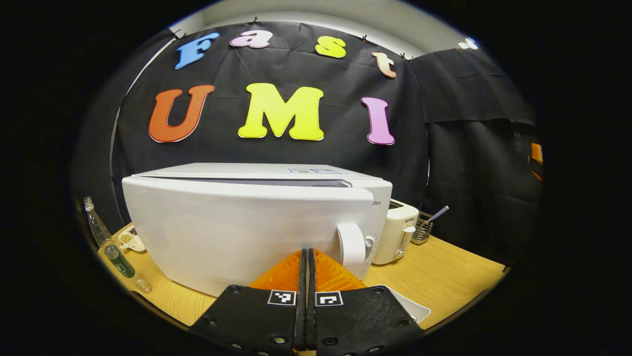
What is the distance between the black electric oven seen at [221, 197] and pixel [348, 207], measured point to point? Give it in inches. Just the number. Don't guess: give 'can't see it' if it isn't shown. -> can't see it
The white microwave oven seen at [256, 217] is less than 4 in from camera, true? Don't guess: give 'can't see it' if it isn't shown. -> Nope
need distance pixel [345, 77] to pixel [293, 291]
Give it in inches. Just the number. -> 34.7
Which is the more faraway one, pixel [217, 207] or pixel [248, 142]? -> pixel [248, 142]
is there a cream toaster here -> Yep
